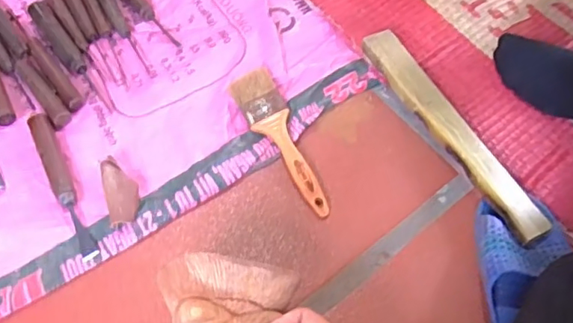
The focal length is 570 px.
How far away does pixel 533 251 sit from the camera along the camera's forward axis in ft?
1.771

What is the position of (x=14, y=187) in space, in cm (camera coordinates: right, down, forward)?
(-27.6, 2.6, 57.3)

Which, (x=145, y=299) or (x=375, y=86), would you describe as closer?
(x=145, y=299)

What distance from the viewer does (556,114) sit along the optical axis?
65.0cm

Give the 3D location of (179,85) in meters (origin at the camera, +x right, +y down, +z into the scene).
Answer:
(-0.121, -0.087, 0.639)

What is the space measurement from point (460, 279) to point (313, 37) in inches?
12.57

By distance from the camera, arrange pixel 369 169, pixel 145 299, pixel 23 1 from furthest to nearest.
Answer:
1. pixel 23 1
2. pixel 369 169
3. pixel 145 299

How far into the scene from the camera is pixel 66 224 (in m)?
0.551

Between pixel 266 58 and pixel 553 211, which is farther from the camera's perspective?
pixel 266 58

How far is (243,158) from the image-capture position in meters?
0.591

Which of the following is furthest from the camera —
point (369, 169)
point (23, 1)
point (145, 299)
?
point (23, 1)

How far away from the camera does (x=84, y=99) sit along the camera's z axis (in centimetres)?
62.2

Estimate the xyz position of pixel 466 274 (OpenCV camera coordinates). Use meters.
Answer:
(0.174, 0.109, 0.553)

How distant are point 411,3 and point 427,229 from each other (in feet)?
1.002

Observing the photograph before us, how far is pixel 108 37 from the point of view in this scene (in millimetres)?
663

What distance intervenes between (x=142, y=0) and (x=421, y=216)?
0.422 m

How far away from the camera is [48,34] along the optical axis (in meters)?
0.658

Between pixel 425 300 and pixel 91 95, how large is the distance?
1.353ft

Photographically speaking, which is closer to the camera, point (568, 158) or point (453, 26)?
point (568, 158)

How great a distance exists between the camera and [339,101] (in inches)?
25.01

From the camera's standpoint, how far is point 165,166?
59.4 cm

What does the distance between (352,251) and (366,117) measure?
0.158 metres

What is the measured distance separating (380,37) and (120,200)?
0.348 m
